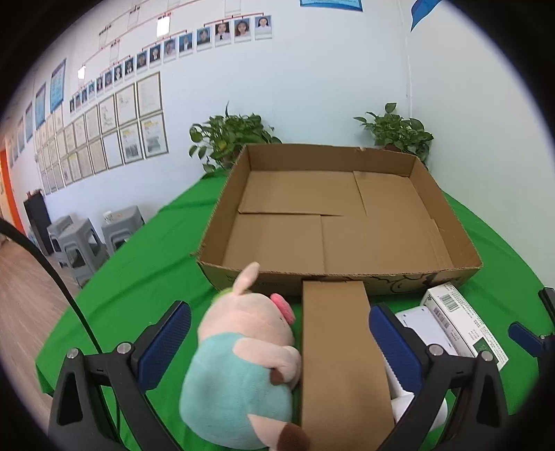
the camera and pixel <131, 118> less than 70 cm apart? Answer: No
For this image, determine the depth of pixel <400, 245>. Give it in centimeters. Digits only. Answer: 33.1
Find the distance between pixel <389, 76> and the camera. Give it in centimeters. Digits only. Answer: 83.6
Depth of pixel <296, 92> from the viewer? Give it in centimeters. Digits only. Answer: 104.1
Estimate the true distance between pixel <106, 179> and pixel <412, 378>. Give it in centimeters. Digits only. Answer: 249.8
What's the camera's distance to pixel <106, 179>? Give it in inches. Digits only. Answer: 62.2
